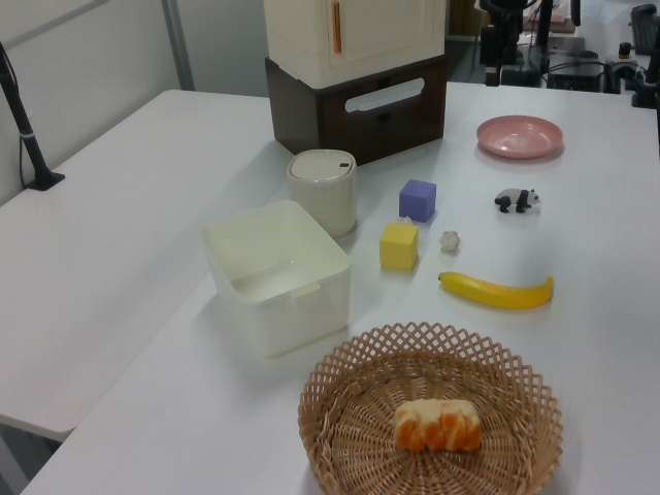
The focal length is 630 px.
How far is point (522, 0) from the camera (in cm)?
95.5
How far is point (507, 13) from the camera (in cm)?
98.1
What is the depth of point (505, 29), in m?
0.99
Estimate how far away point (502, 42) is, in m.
0.99
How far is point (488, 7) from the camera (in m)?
0.97
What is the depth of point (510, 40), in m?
1.06
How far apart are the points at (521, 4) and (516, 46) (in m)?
0.11
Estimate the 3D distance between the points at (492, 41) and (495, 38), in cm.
0.7
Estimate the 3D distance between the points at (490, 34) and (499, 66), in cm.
6.2
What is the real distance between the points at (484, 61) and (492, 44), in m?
0.03
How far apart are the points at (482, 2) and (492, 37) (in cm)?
6.3
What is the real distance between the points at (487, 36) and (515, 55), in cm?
13.5
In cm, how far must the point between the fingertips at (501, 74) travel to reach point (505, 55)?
4.7
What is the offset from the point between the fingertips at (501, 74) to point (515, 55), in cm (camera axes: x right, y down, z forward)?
2.7, -3.7, 1.4
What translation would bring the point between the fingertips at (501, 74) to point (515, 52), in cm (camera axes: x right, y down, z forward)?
2.6, -4.2, 1.1
